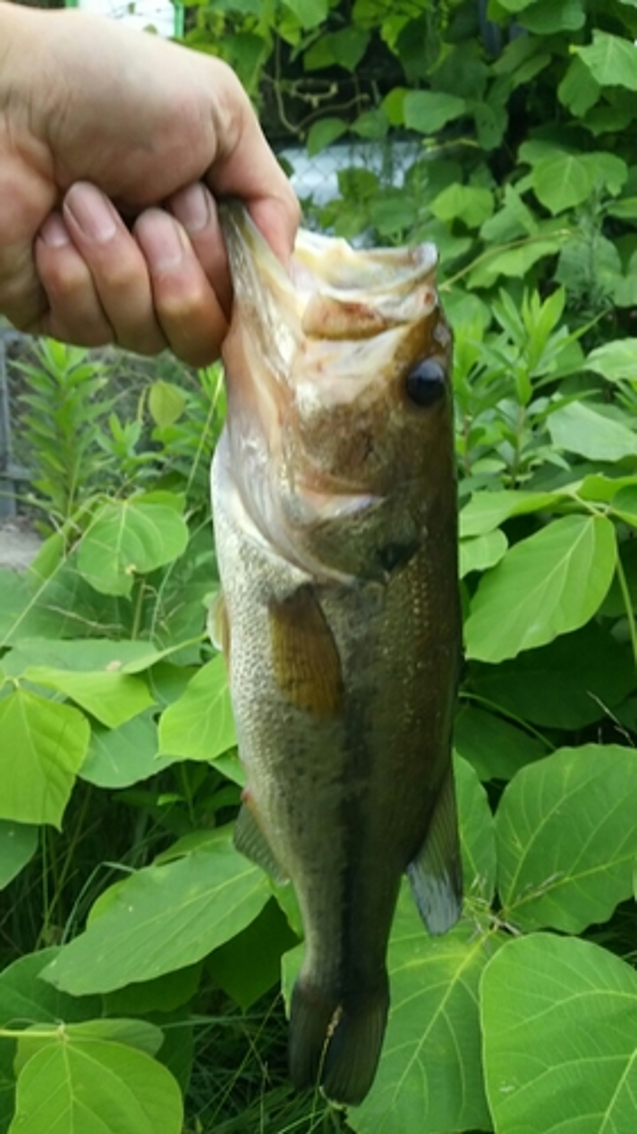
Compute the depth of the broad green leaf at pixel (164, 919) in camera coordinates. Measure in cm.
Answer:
About 75.7 cm from the camera.
